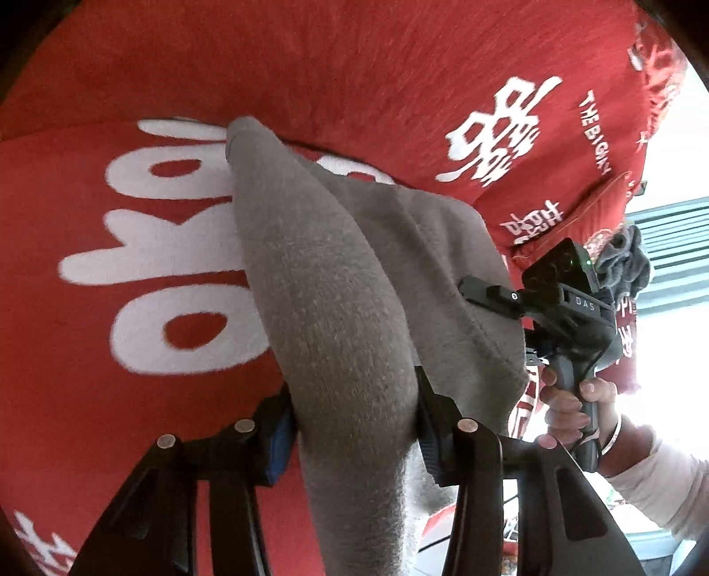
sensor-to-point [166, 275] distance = 0.15 meters
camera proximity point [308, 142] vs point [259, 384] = point [259, 384]
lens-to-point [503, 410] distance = 0.15 meters
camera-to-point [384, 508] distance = 0.09 meters
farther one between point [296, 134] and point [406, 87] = point [296, 134]
